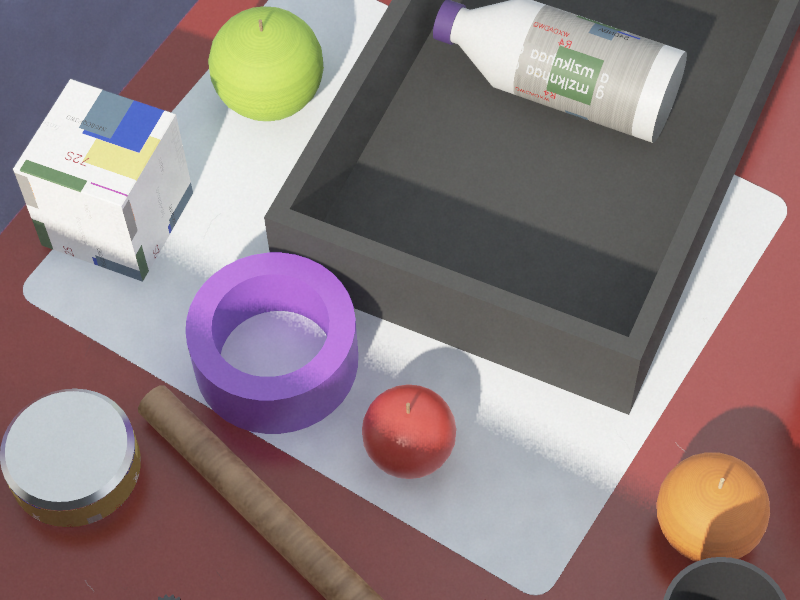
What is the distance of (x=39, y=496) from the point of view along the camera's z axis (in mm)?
1079

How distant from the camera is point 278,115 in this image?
1230mm

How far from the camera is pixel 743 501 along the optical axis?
40.94 inches

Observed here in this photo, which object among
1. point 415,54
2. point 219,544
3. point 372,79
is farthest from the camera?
point 415,54

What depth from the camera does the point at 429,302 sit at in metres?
1.128

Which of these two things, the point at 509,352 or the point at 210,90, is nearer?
the point at 509,352

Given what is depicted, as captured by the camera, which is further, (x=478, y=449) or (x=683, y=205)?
(x=683, y=205)

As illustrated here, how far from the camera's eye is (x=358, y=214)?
1.216m

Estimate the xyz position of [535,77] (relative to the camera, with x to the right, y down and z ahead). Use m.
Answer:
(0.095, -0.155, 1.215)

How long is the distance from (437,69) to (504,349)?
25.0 centimetres

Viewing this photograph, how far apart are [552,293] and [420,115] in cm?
17.5

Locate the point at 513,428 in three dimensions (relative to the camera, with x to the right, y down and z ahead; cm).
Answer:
(7.4, 8.4, 113.3)

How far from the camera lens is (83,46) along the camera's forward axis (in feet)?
5.689

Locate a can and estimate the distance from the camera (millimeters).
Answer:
[70,457], 1092 millimeters

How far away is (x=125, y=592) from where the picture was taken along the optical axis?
108.3 cm

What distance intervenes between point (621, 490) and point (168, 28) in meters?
0.952

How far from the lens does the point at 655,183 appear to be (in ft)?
4.017

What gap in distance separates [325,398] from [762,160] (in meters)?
0.365
